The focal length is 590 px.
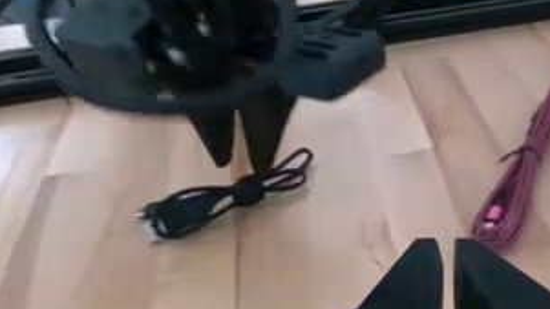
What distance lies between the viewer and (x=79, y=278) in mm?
372

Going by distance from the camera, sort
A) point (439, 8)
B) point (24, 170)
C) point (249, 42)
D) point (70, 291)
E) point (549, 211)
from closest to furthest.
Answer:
point (249, 42)
point (549, 211)
point (70, 291)
point (24, 170)
point (439, 8)

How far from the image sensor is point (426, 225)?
1.136 feet

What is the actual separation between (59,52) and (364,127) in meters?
0.226

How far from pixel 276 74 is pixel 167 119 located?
22.7 centimetres

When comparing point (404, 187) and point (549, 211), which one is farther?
point (404, 187)

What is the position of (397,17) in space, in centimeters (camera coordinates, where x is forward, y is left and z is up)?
(54.1, -11.4, 12.7)

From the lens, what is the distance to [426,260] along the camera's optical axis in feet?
0.299

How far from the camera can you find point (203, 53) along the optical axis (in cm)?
29.5

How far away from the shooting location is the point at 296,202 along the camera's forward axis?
389 millimetres

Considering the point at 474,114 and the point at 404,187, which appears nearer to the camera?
the point at 404,187

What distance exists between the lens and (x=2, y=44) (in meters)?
0.660

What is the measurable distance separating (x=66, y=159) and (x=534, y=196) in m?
0.338

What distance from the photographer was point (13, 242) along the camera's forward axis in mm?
411

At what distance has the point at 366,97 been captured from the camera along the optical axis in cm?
47.2

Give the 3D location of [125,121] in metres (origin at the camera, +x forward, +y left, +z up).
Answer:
(0.507, 0.116, 0.026)

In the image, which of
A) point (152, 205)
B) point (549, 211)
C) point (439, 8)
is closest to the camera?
point (549, 211)

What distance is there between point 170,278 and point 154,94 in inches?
4.76

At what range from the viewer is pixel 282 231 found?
370 millimetres

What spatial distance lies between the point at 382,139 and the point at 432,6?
0.204 meters

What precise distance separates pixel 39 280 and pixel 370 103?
0.256 metres

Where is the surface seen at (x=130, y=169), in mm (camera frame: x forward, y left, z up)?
(453, 100, -11)

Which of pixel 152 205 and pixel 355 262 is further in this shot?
pixel 152 205
